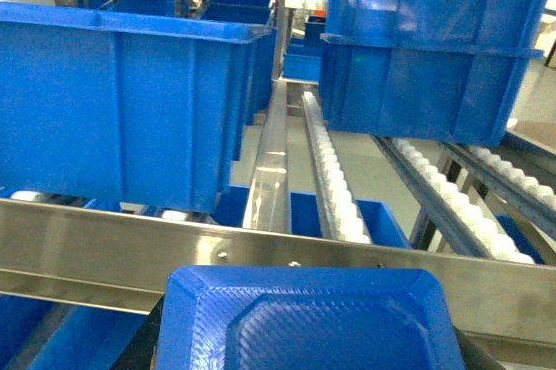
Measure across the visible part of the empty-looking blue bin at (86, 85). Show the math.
Physical size ≈ 17.1 cm
Opposite edges: (76, 195), (93, 10)
Size in pixels = √((93 - 76)² + (195 - 10)²) = 186 px
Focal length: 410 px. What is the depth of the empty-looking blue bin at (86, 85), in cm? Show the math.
Depth = focal length · physical size / size in pixels = 410 · 17.1 / 186 = 37.7 cm
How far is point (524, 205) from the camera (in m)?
0.57
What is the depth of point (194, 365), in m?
0.06
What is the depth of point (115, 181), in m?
0.39
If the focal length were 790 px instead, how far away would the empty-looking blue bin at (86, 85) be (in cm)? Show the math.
Depth = focal length · physical size / size in pixels = 790 · 17.1 / 186 = 72.6 cm
